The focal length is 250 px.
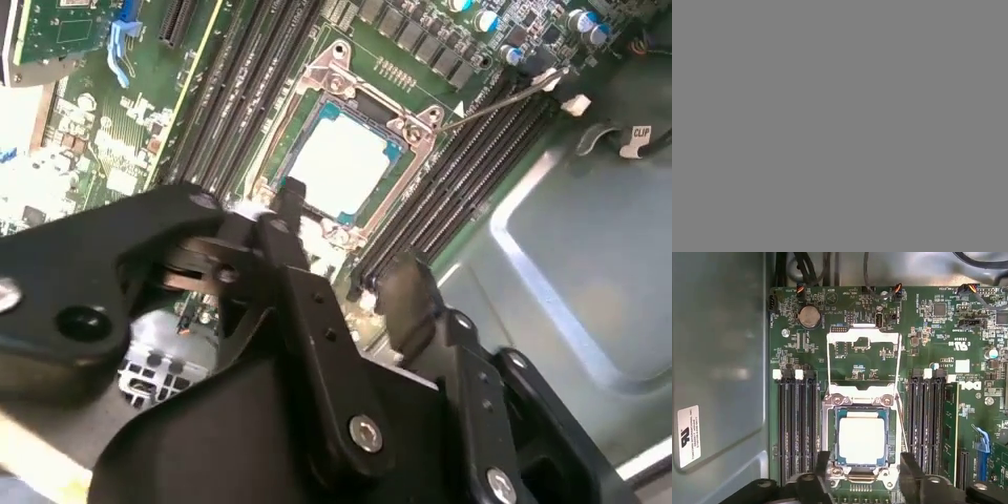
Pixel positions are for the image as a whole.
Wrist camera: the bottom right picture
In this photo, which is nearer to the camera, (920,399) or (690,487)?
(690,487)

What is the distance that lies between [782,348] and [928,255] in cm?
17.0

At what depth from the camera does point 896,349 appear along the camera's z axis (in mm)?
231

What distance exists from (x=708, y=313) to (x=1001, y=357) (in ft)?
0.790

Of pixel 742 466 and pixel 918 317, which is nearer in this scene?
pixel 742 466

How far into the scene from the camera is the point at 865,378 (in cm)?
23.4

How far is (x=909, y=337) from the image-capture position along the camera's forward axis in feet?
0.756

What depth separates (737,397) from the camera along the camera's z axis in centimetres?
18.3

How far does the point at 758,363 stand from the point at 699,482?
110mm

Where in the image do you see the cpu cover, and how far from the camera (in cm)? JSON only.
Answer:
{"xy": [861, 390], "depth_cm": 23.0}

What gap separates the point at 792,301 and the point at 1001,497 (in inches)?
8.56

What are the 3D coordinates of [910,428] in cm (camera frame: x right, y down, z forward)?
(6.6, 4.7, 23.0)

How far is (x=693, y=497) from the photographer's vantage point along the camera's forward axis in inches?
5.29

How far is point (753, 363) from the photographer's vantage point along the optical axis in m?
0.212

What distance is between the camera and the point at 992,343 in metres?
0.225

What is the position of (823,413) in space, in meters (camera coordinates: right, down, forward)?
(-0.015, 0.034, 0.234)

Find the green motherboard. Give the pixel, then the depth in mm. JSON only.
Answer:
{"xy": [926, 338], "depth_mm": 229}

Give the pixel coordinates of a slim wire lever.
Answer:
(901, 418)

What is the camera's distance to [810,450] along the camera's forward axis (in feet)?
0.776
